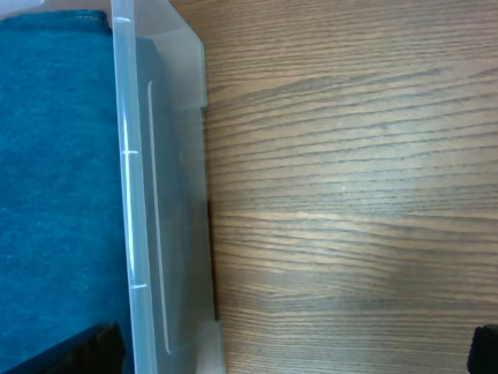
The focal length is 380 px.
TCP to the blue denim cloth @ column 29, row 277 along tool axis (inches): 5.1
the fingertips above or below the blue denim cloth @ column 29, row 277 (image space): below
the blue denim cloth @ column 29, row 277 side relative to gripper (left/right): left
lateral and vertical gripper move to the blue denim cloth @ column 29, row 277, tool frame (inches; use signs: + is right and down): -6.9, 2.8
